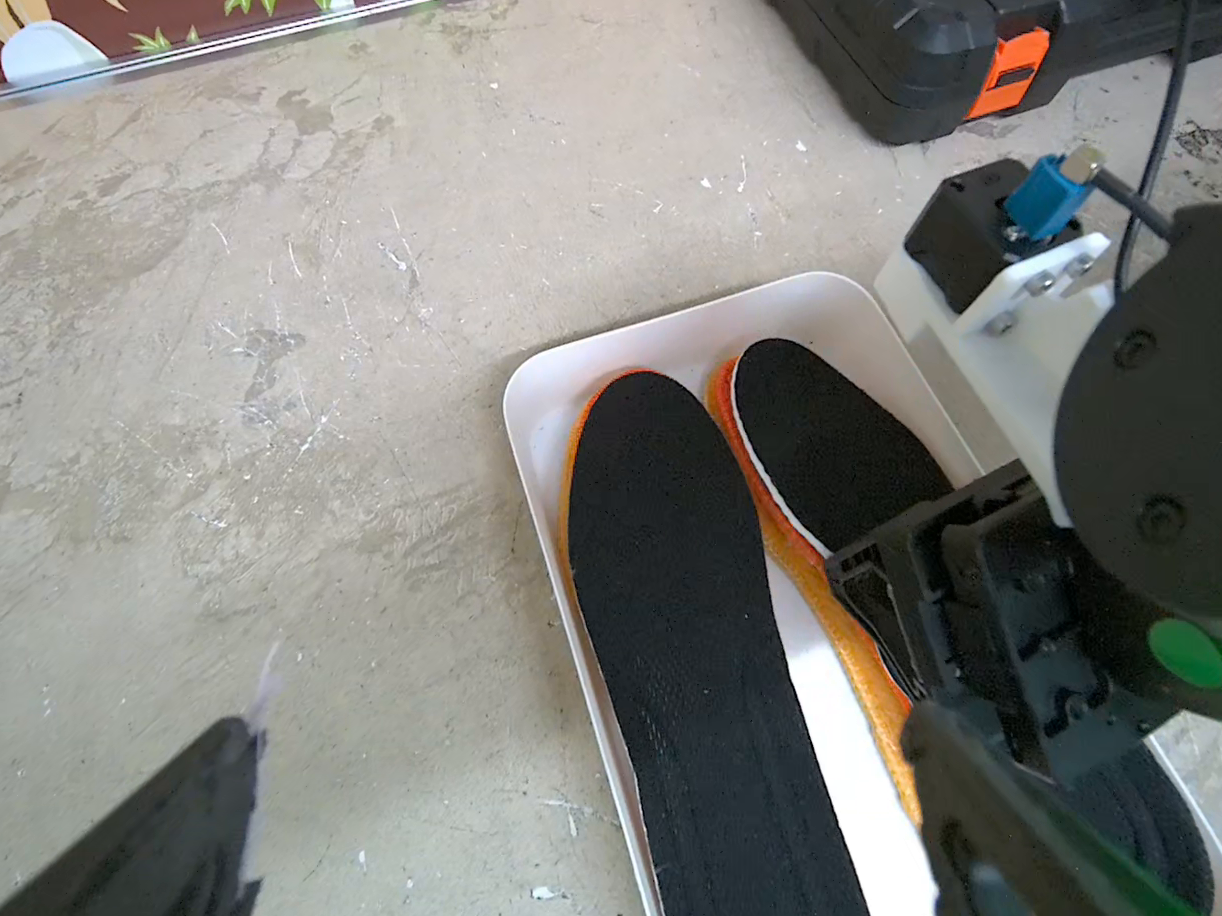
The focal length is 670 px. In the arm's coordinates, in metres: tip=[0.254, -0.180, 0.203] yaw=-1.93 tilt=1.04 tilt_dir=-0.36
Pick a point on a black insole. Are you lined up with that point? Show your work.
Black insole: at (764, 906)
Spot straight below the gripper: (588, 809)
Error right in the image ~ 0.059 m
Error up in the image ~ -0.027 m
Image right, in the arm's axes = (cos(yaw), sin(yaw)) = (cos(-1.93), sin(-1.93)) = (-0.352, -0.936)
Image up, in the arm's axes = (-sin(yaw), cos(yaw)) = (0.936, -0.352)
Move = error right * image right + error up * image up = 0.059 * (-0.352, -0.936) + (-0.027) * (0.936, -0.352) = (-0.046, -0.046) m
Target = tip + move = (0.254, -0.180) + (-0.046, -0.046) = (0.208, -0.226) m
Length of the move = sqrt((-0.046)**2 + (-0.046)**2) = 0.065 m
Lined up (within 0.02 m)? 0.065 >= 0.02, so no
